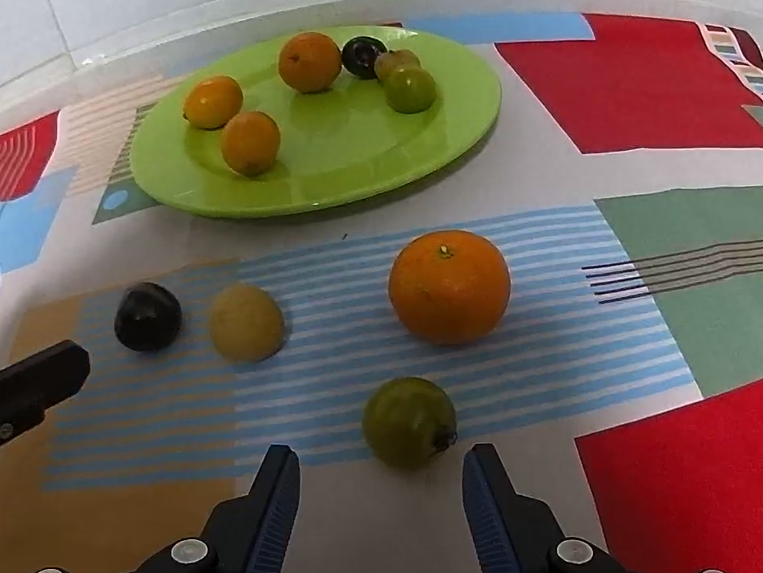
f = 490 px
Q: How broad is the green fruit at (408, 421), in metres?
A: Looks like 0.028 metres.
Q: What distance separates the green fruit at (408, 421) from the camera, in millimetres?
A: It's 136 millimetres away.
